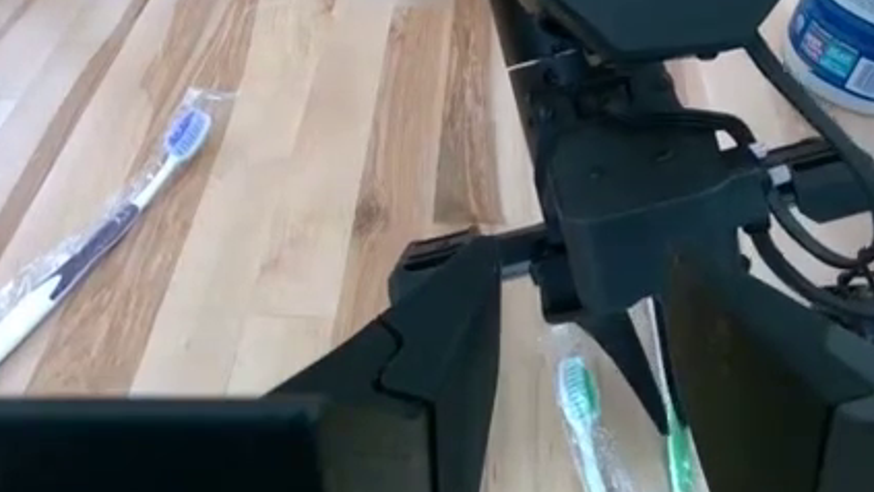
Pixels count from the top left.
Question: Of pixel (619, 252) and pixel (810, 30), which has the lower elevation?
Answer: It's pixel (810, 30).

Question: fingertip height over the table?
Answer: The tips are 21.9 cm up.

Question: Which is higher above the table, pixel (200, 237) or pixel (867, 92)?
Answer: It's pixel (867, 92).

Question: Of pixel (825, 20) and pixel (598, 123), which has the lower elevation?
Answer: It's pixel (825, 20).

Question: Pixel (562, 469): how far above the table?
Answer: Its height is 0.0 cm.

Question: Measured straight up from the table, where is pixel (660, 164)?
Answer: It's 16.5 cm up.

